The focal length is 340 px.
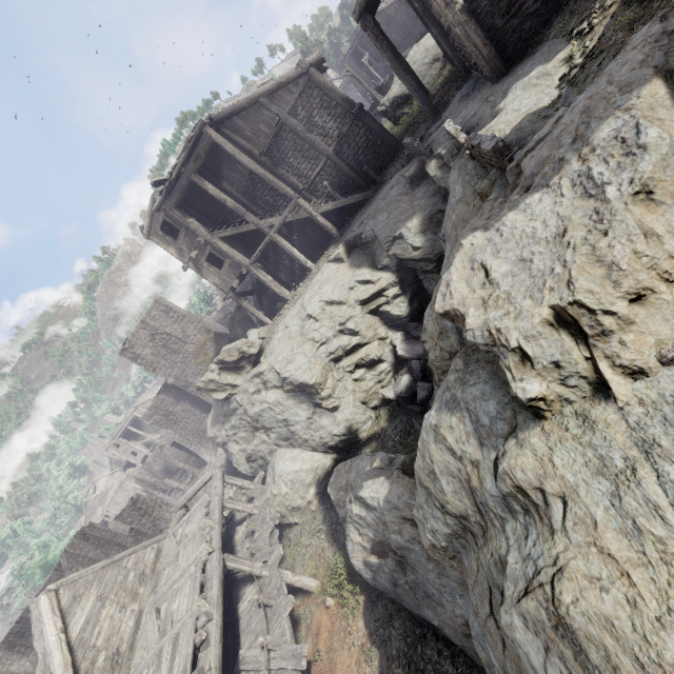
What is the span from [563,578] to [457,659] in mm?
8513

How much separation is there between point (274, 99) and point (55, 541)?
241 ft

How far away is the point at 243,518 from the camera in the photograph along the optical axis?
1762 centimetres

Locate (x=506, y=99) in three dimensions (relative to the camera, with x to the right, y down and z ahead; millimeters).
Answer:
(4506, -6331, 8984)

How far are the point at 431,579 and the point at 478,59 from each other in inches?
570

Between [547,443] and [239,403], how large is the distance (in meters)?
17.2

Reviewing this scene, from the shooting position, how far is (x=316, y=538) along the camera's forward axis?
48.5 feet

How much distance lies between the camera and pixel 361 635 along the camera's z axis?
10.5 m

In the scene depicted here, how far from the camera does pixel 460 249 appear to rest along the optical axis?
4.30 meters

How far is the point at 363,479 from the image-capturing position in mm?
9984

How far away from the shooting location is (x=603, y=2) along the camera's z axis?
6.84m

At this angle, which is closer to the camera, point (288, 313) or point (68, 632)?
point (68, 632)

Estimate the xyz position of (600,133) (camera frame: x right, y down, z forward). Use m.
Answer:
(2.57, -1.99, 3.28)

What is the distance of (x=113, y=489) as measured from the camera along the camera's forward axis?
52.8m

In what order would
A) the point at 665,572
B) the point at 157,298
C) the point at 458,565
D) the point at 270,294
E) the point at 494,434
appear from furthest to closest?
1. the point at 157,298
2. the point at 270,294
3. the point at 458,565
4. the point at 494,434
5. the point at 665,572

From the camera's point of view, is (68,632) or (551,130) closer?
(551,130)

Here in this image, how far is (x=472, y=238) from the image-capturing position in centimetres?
420

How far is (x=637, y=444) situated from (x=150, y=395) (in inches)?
2514

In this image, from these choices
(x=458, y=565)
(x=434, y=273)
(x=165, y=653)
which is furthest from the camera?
(x=434, y=273)

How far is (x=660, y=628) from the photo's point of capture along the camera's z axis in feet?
5.72

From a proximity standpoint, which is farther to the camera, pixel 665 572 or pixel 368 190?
pixel 368 190

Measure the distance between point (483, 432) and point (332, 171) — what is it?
60.9 feet

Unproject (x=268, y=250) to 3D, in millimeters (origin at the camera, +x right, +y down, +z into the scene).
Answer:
(-4324, -5446, 21125)
